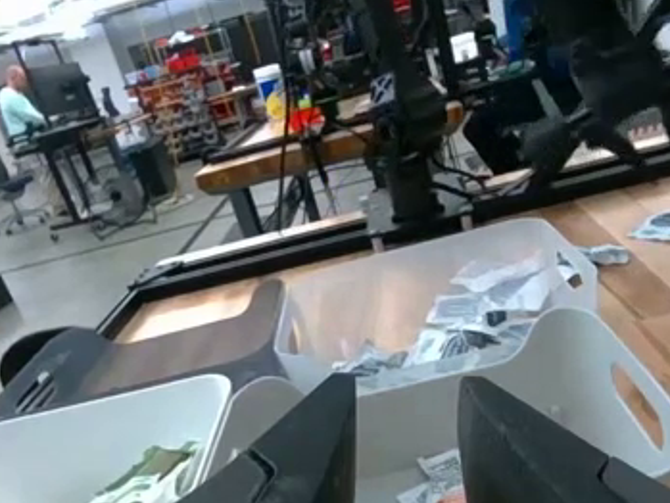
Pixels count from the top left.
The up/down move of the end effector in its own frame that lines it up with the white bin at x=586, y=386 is 10.6 cm down.
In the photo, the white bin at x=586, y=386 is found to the right of the gripper.
